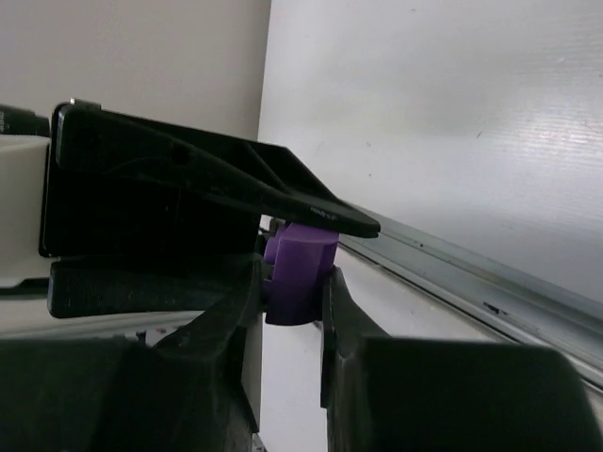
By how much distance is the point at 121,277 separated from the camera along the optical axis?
0.147m

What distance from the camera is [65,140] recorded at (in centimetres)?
12.6

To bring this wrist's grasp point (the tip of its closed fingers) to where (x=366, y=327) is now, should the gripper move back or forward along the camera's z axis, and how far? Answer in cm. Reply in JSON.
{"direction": "back", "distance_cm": 6.6}

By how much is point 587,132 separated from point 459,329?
0.204 metres

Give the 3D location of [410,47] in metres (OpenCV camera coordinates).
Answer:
(0.114, -0.200, 0.417)

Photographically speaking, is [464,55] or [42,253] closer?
[42,253]

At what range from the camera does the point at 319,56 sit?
1.918ft

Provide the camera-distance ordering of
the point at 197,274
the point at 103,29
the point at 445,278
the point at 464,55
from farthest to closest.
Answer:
the point at 103,29
the point at 445,278
the point at 464,55
the point at 197,274

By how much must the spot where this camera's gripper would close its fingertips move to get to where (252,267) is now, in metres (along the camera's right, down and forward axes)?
(-0.015, -0.003, -0.015)

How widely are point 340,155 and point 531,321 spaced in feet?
1.063

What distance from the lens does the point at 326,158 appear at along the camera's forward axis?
574 millimetres

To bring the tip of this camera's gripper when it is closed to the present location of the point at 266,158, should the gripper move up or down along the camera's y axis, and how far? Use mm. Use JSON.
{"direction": "up", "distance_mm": 52}

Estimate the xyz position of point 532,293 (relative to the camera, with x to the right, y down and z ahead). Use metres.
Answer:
(0.191, 0.060, 0.314)

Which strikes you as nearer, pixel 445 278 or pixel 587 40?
pixel 587 40

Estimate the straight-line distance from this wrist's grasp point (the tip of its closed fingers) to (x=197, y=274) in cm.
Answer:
4.5

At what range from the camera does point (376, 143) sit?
47.1 cm

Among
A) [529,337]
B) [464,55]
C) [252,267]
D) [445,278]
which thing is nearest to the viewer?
[252,267]

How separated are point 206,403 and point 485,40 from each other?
384 mm

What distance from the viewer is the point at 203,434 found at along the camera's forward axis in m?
0.066

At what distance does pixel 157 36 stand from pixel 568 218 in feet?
2.503

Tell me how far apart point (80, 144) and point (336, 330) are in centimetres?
11.1

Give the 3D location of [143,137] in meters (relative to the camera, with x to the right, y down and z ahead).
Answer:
(-0.061, -0.031, 0.134)

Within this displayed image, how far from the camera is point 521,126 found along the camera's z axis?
309 millimetres

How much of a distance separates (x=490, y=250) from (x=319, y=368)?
371 mm

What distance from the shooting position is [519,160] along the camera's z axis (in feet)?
1.022

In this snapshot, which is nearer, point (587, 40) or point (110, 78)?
point (587, 40)

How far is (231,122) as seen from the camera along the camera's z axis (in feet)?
2.744
